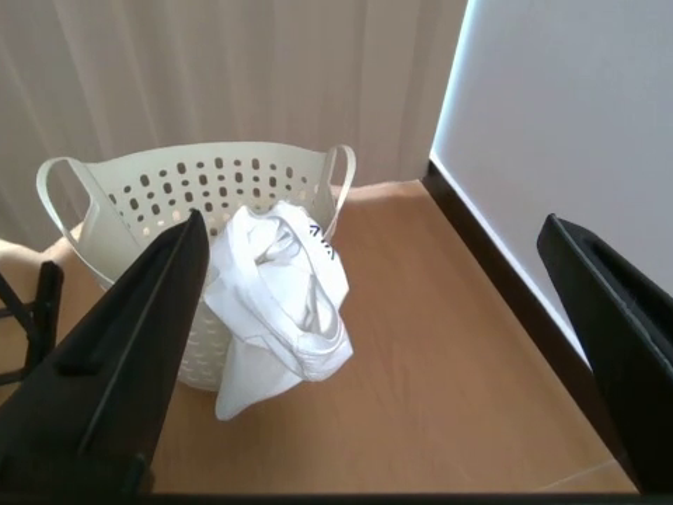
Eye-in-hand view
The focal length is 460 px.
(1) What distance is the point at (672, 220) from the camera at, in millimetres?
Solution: It's 639 millimetres away.
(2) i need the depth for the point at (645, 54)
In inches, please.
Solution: Close to 24.8 inches.
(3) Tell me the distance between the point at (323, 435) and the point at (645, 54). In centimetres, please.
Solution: Approximately 78.2 centimetres.
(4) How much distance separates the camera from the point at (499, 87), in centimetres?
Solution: Depth: 94.6 centimetres.
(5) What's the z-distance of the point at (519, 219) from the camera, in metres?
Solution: It's 0.967 metres away.
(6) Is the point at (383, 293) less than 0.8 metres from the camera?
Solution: no
